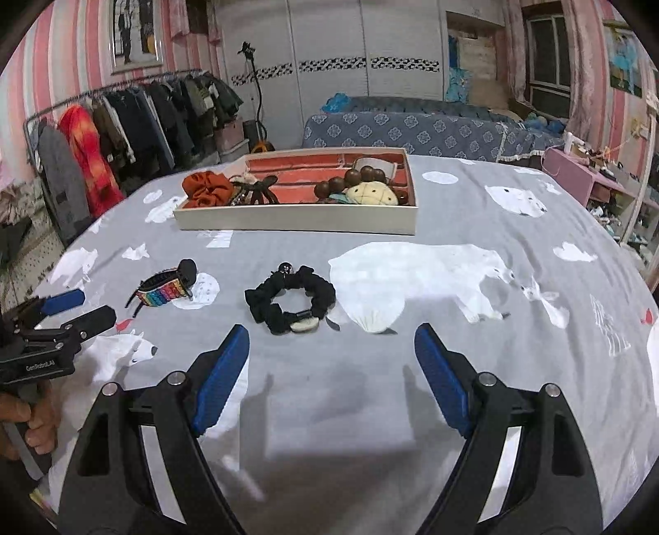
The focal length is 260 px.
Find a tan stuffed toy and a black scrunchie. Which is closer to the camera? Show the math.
Tan stuffed toy: at (376, 194), depth ≈ 26.6 cm
Black scrunchie: at (266, 311), depth ≈ 18.8 cm
Comparison: 18.8 < 26.6
Answer: black scrunchie
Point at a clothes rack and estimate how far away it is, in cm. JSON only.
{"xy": [168, 75], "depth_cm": 145.2}
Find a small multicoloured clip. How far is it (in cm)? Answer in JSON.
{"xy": [168, 284], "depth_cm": 21.3}
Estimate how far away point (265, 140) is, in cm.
314.8
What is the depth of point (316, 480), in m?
0.099
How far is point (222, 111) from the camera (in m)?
2.044
